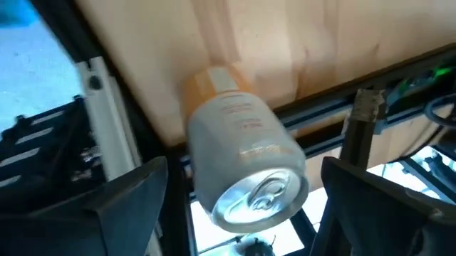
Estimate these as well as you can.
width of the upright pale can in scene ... 68 millimetres
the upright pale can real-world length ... 135 millimetres
